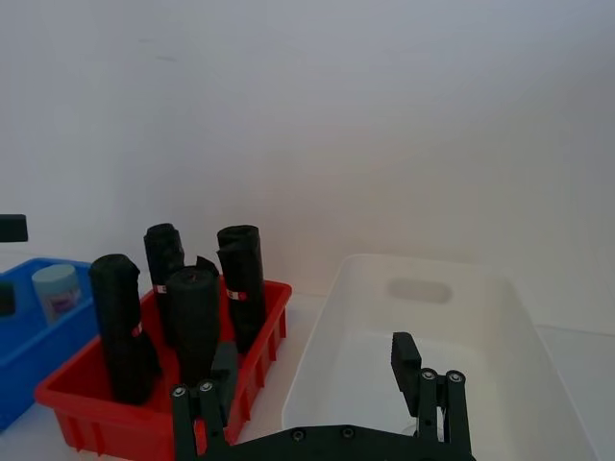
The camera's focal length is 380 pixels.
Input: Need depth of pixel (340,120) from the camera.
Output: About 49.4 centimetres.
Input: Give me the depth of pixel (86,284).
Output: About 54.2 centimetres.
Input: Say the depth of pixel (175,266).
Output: About 43.7 centimetres.
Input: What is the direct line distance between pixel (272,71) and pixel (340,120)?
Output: About 11.0 centimetres.
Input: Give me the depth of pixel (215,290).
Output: About 32.6 centimetres.
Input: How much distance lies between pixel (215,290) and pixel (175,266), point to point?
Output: About 13.4 centimetres.
